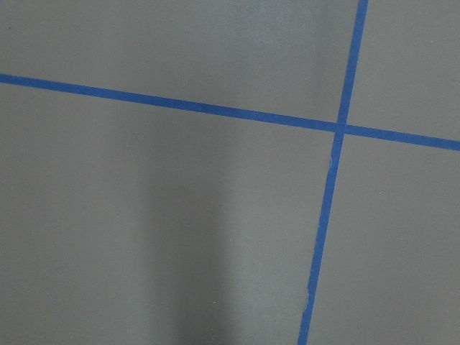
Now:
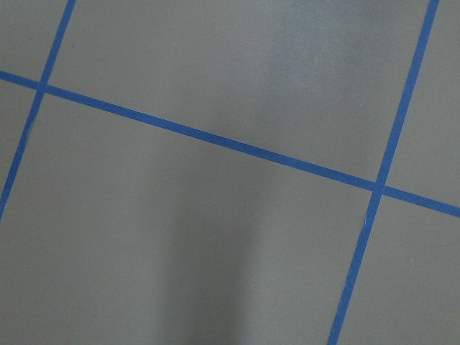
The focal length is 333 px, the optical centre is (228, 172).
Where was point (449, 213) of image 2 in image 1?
[411, 142]
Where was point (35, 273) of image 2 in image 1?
[18, 262]
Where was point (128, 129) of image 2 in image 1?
[82, 106]
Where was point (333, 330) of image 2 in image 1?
[313, 270]
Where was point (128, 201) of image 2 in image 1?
[96, 178]
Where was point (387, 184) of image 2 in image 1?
[348, 123]
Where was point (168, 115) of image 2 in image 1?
[121, 85]
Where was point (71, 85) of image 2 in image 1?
[16, 69]
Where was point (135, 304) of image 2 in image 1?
[121, 276]
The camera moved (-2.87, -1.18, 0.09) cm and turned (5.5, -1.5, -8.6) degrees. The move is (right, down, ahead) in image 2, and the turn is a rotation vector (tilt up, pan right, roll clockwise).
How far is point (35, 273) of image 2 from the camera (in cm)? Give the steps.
Same point in image 1: (18, 262)
Lens distortion: small
Corrected for the turn = (18, 262) rotated by (-5.5, 1.5, 8.6) degrees = (11, 263)
Parallax in x = 11 − 35 = -24 px
Pixels from centre = 11 − 228 = -217 px
Depth = (focal length × move right − pixels from centre × move ahead) ÷ parallax = (333 × (-2.87) − (-217) × 0.09) ÷ (-24) = (-955.71 − (-19.53)) ÷ (-24) = -936.18 ÷ (-24) = 39.0 cm
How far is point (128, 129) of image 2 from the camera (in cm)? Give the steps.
Same point in image 1: (82, 106)
Lens distortion: small
Corrected for the turn = (82, 106) rotated by (-5.5, 1.5, 8.6) degrees = (103, 119)
Parallax in x = 103 − 128 = -25 px
Pixels from centre = 103 − 228 = -125 px
Depth = (focal length × move right − pixels from centre × move ahead) ÷ parallax = (333 × (-2.87) − (-125) × 0.09) ÷ (-25) = (-955.71 − (-11.25)) ÷ (-25) = -944.46 ÷ (-25) = 37.8 cm
